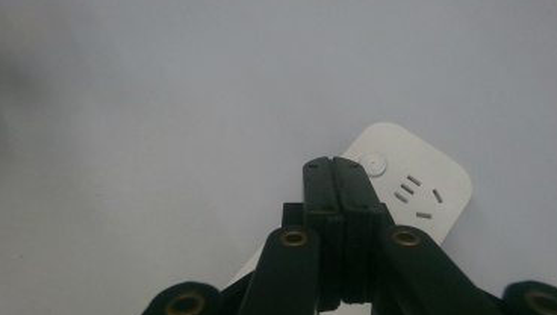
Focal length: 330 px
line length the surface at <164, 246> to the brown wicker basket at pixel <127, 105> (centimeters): Not in view.
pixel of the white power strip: <423, 185>
